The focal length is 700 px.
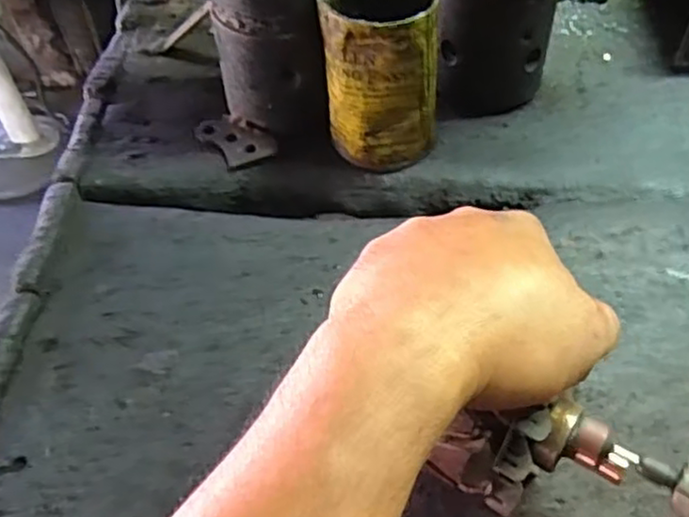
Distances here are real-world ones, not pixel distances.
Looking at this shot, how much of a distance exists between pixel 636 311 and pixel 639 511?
0.131 meters

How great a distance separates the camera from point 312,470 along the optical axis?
215 millimetres

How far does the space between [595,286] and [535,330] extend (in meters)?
0.198

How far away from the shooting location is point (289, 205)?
0.508m

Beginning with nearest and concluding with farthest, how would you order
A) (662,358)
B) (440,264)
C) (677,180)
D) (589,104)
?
(440,264), (662,358), (677,180), (589,104)

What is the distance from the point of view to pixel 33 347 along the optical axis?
1.344 feet

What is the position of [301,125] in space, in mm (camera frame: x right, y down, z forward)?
(-28, -93, 505)

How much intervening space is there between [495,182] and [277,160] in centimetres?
15.6

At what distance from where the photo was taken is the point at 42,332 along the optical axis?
1.370 ft

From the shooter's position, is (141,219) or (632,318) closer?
(632,318)

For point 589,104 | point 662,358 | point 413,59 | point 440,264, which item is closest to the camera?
point 440,264

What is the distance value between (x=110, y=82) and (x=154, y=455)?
0.308 metres

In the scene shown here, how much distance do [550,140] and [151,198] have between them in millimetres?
285

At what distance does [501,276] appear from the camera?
0.883 feet

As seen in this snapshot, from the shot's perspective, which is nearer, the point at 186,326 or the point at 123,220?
the point at 186,326

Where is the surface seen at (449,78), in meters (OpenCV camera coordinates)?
(0.079, -0.134, 0.519)

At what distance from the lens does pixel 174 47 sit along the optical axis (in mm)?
591

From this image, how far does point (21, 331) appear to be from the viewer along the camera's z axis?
0.417 metres

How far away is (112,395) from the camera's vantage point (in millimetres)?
396

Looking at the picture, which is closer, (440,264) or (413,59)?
(440,264)

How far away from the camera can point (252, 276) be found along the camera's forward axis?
1.471ft

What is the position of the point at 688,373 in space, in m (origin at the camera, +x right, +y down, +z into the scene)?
(0.201, 0.067, 0.385)

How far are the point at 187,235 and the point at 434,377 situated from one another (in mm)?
271
